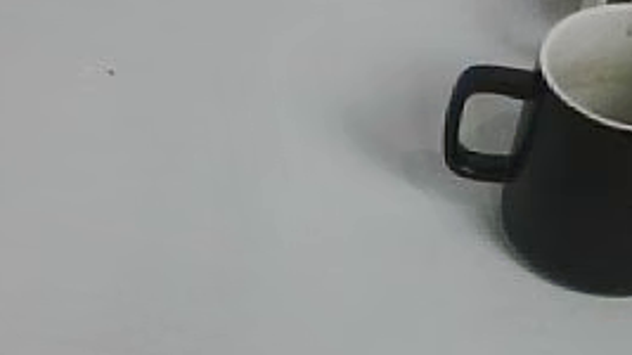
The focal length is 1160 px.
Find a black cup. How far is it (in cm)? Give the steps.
Position in the image: (614, 173)
Endpoints: (558, 280), (619, 5)
Apparent size = sqrt((619 - 558)^2 + (280 - 5)^2) = 282 px
Physical size: about 11.5 cm
Distance = focal length * physical size / apparent size = 1160 * 11.5 / 282 = 47.3 cm
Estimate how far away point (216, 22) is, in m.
0.61
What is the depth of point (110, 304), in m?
0.47
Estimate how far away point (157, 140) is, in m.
0.54
